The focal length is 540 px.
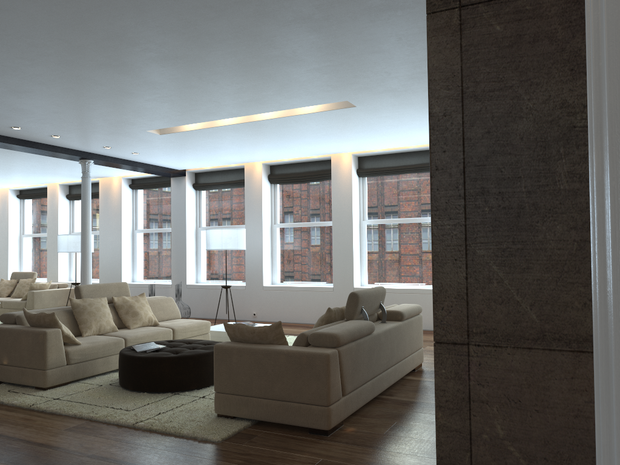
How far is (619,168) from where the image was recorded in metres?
0.36

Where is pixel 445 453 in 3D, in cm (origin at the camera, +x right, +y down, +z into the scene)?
(40, 66, 160)

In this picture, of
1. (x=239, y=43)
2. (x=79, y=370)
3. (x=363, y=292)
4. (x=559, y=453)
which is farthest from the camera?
(x=79, y=370)

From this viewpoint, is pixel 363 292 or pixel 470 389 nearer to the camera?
pixel 470 389

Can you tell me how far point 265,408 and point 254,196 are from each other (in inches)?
261

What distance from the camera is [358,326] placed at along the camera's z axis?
14.3ft

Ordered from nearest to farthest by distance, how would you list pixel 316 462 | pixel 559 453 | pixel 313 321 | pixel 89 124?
1. pixel 559 453
2. pixel 316 462
3. pixel 89 124
4. pixel 313 321

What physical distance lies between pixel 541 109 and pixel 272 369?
9.70 ft

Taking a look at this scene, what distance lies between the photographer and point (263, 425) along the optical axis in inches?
159

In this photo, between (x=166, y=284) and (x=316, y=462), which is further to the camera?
(x=166, y=284)

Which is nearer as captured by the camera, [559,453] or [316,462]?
[559,453]

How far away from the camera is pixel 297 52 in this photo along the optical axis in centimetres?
456

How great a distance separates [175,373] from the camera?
16.2 feet

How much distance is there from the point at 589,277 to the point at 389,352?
3642mm

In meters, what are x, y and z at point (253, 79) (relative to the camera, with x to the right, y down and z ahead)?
(-0.55, -1.50, 5.24)

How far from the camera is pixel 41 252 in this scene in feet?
44.2

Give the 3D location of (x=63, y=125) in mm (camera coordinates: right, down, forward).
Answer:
(-3200, -1397, 6981)

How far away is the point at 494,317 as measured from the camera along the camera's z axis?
1.55m

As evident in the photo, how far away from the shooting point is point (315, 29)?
161 inches

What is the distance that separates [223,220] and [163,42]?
22.5 ft

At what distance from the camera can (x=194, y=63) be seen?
480 cm

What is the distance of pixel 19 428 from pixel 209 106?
3.78m

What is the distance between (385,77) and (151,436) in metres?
3.79
